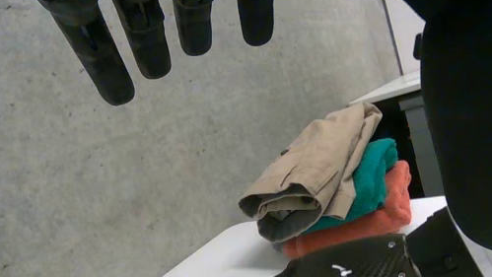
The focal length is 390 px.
<question>Please estimate the real-world length of the khaki garment, taking its longest visible dimension. A rough figure will do. Spell it out.</question>
<answer>Twenty-eight centimetres.</answer>
